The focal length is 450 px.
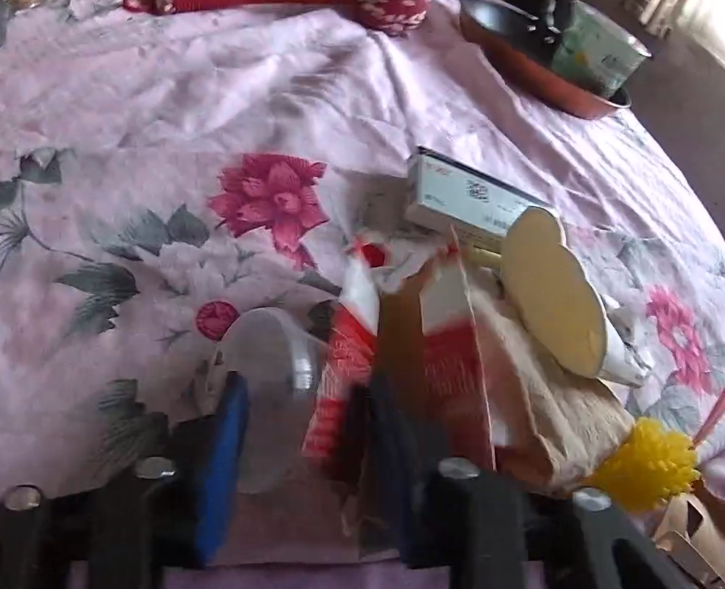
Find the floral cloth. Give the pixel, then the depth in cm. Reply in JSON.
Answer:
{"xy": [17, 155], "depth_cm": 17.5}

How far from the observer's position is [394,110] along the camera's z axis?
0.289 metres

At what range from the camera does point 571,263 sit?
171 mm

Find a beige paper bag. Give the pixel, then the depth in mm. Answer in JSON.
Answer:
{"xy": [548, 409], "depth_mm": 137}

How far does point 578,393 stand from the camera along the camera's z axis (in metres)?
0.150

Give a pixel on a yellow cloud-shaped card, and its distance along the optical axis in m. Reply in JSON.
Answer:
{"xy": [555, 301], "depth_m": 0.168}

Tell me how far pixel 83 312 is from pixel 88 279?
0.016 m

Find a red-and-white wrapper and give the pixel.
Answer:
(344, 380)

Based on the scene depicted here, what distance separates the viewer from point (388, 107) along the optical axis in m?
0.290

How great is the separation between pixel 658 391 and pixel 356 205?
0.217 m

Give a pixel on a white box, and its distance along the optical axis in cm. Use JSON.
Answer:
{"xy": [468, 192], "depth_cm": 23.5}

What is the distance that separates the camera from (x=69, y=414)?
126 millimetres

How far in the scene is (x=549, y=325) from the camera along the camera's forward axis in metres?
0.165

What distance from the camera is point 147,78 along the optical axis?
245mm

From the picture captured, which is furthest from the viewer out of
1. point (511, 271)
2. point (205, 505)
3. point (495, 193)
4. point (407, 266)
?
point (495, 193)

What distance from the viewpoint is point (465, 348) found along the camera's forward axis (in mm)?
137

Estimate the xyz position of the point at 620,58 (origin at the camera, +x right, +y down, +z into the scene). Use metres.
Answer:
(0.299, -0.255, 0.392)

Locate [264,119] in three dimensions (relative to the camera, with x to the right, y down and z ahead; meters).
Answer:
(-0.056, -0.104, 0.247)

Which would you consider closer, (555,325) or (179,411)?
(179,411)

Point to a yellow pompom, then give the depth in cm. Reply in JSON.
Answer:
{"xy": [649, 460], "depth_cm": 14.5}

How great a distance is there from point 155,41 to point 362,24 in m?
0.211

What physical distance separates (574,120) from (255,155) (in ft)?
1.264

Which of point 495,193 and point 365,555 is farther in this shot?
point 495,193
